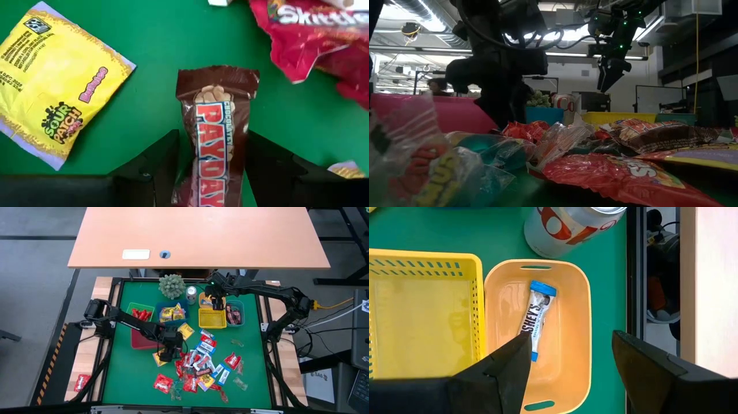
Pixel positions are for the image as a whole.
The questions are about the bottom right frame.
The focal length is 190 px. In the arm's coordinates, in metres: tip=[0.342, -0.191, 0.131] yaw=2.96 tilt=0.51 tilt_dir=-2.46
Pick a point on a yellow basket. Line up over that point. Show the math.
Yellow basket: at (423, 264)
Where the gripper would land: (526, 328)
Error right in the image: about -0.097 m
Error up in the image: about 0.059 m
Image right, in the arm's axes = (cos(yaw), sin(yaw)) = (cos(2.96), sin(2.96)) = (-0.984, 0.181)
Image up, in the arm's axes = (-sin(yaw), cos(yaw)) = (-0.181, -0.984)
Move = error right * image right + error up * image up = -0.097 * (-0.984, 0.181) + 0.059 * (-0.181, -0.984) = (0.085, -0.076) m
Goal = tip + move = (0.342, -0.191) + (0.085, -0.076) = (0.427, -0.267) m
Length of the move = sqrt(0.085^2 + (-0.076)^2) = 0.114 m
Lined up already (within 0.02 m)? 0.114 >= 0.02, so no
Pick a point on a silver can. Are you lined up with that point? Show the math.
Silver can: at (571, 227)
Where the gripper would land: (526, 328)
Error right in the image: about 0.015 m
Error up in the image: about 0.084 m
Image right, in the arm's axes = (cos(yaw), sin(yaw)) = (cos(2.96), sin(2.96)) = (-0.984, 0.181)
Image up, in the arm's axes = (-sin(yaw), cos(yaw)) = (-0.181, -0.984)
Move = error right * image right + error up * image up = 0.015 * (-0.984, 0.181) + 0.084 * (-0.181, -0.984) = (-0.030, -0.080) m
Goal = tip + move = (0.342, -0.191) + (-0.030, -0.080) = (0.312, -0.271) m
Length of the move = sqrt((-0.030)^2 + (-0.080)^2) = 0.085 m
Lined up (within 0.02 m)? 0.085 >= 0.02, so no
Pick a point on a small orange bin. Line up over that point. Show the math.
Small orange bin: at (568, 282)
Where the gripper would land: (526, 328)
Error right in the image: about 0.042 m
Error up in the image: about 0.053 m
Image right, in the arm's axes = (cos(yaw), sin(yaw)) = (cos(2.96), sin(2.96)) = (-0.984, 0.181)
Image up, in the arm's axes = (-sin(yaw), cos(yaw)) = (-0.181, -0.984)
Move = error right * image right + error up * image up = 0.042 * (-0.984, 0.181) + 0.053 * (-0.181, -0.984) = (-0.051, -0.045) m
Goal = tip + move = (0.342, -0.191) + (-0.051, -0.045) = (0.291, -0.236) m
Length of the move = sqrt((-0.051)^2 + (-0.045)^2) = 0.068 m
Lined up already (within 0.02 m)? 0.068 >= 0.02, so no
